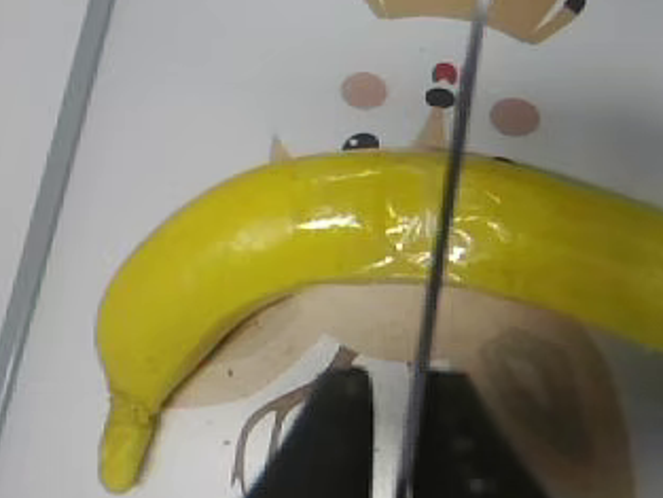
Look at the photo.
Relative to the camera, the banana at column 329, row 251 sits at a depth of twenty-six centimetres.
The distance from the camera to the point at column 272, row 75 is thirty centimetres.
Between the point at column 123, row 151 and the banana at column 329, row 251, the distance is eight centimetres.
Along the camera's viewing axis, the point at column 102, row 7 is thirty-one centimetres out.
From the viewpoint of this photo, the point at column 375, row 51 is twenty-nine centimetres away.
Along the camera's viewing axis, the point at column 96, row 291 is thirty centimetres out.
The distance between the lens and the point at column 123, row 151 is thirty centimetres.
The segment joining the point at column 375, row 51 and the point at column 272, row 75 has a length of three centimetres.
